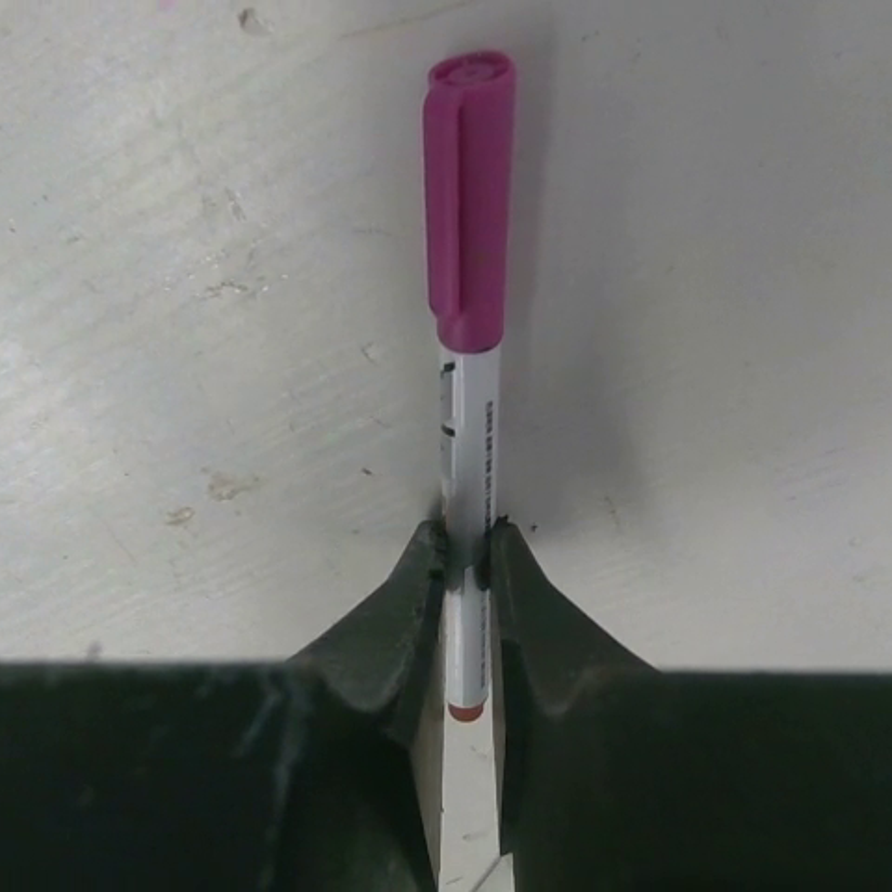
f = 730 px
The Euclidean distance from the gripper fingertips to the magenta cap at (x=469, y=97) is 3 in.
